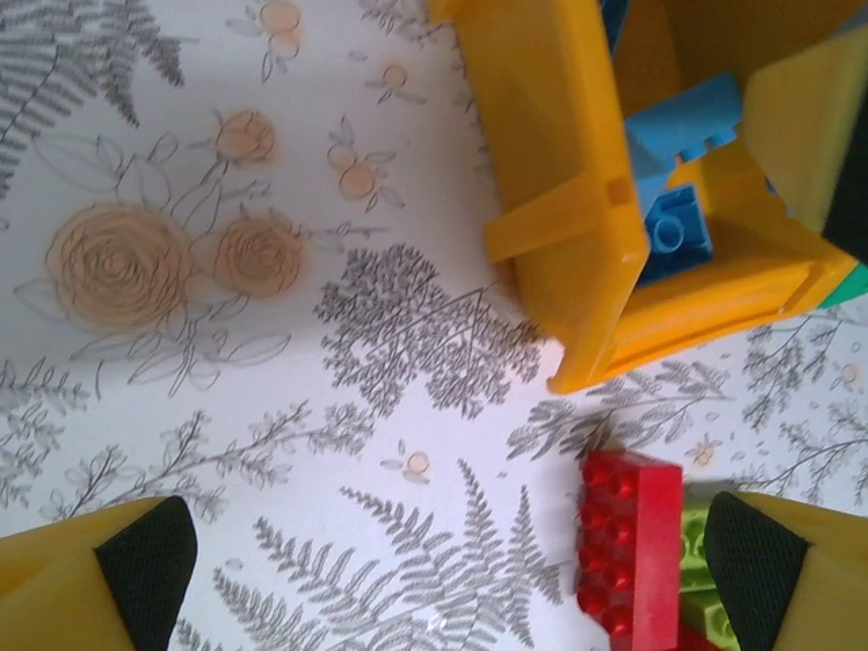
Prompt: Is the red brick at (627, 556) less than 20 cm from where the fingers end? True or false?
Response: true

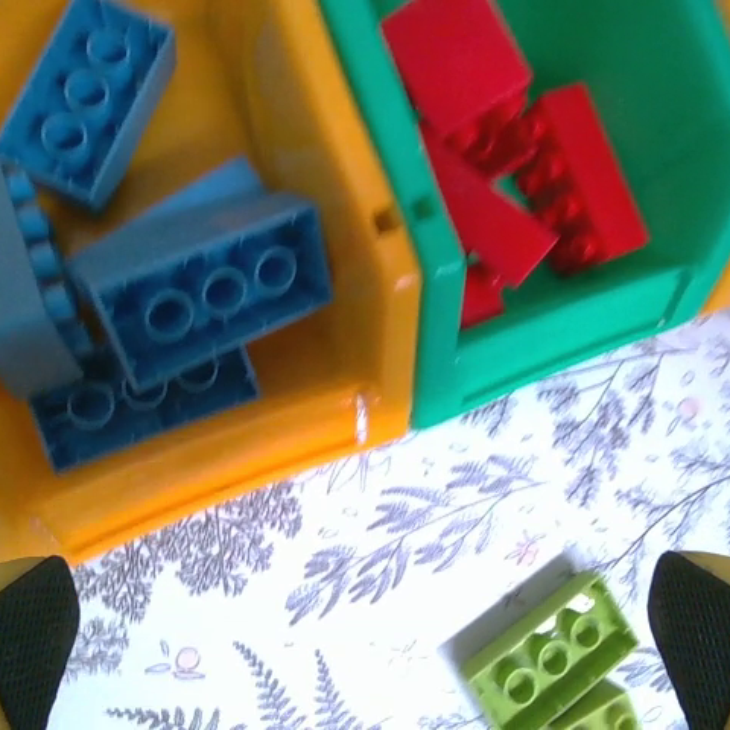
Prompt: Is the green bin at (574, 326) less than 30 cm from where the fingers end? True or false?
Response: true

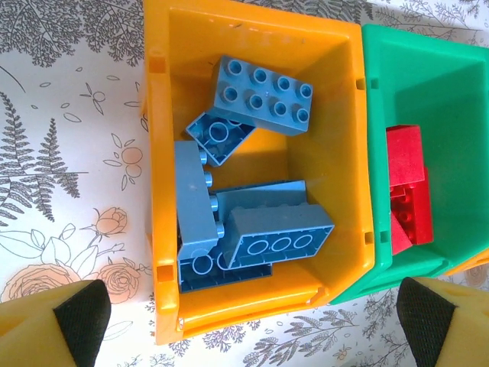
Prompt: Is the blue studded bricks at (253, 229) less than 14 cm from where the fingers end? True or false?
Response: true

